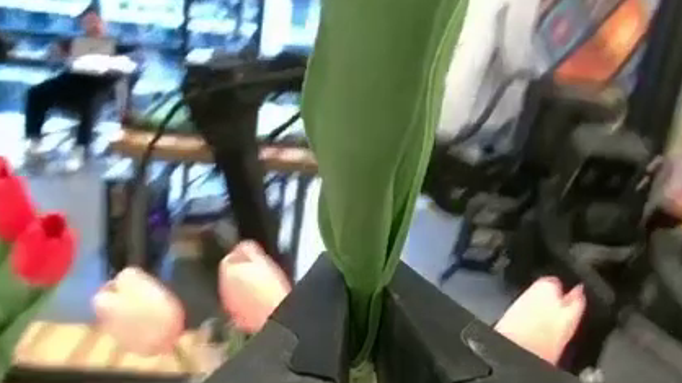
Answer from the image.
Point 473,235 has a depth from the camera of 0.39 m.
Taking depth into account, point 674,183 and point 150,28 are 3.43 m apart.
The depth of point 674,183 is 2.36 m.
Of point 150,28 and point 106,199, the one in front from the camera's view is point 106,199.
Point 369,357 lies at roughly 0.09 m from the camera.
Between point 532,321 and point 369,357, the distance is 0.17 m.
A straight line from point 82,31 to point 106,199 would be 1.92 m long.
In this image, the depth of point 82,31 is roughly 3.68 m.
